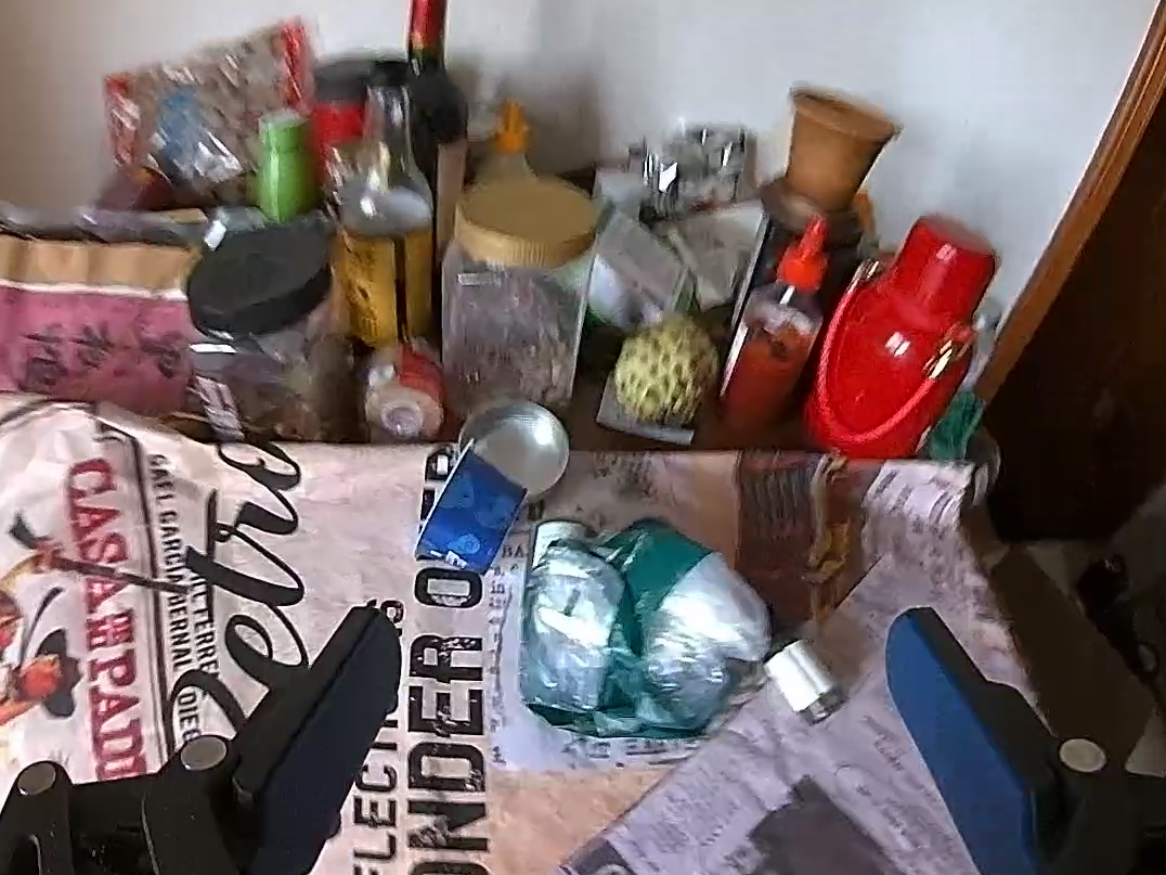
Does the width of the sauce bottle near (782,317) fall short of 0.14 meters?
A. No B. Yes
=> B.
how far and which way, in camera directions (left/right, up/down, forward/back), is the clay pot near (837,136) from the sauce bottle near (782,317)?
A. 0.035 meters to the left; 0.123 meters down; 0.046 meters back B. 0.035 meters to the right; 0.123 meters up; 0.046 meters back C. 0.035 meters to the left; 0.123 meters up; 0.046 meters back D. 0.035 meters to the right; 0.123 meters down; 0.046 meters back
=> B.
